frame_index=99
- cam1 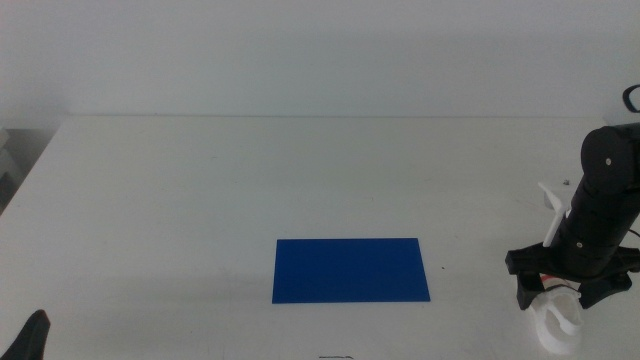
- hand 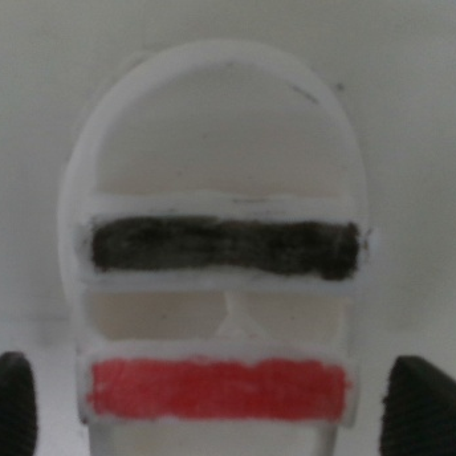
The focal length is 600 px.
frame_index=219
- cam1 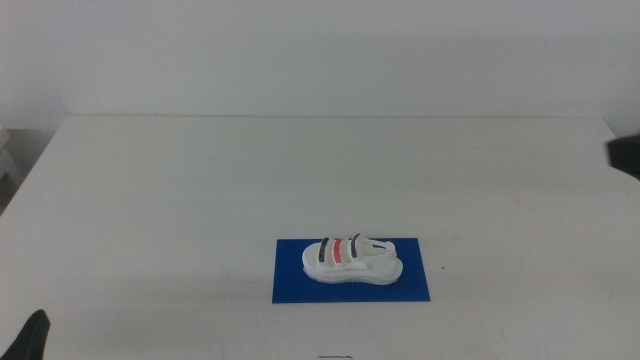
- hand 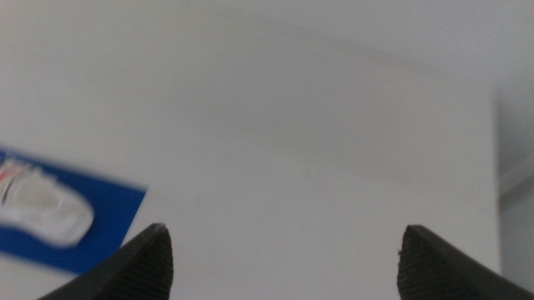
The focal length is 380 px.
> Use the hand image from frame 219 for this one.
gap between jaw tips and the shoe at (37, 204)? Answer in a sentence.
Measured from the fingertips, the shoe at (37, 204) is 341 millimeters away.
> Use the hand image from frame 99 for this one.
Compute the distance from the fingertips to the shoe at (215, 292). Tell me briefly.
The shoe at (215, 292) sits 25 millimeters from the gripper's fingertips.
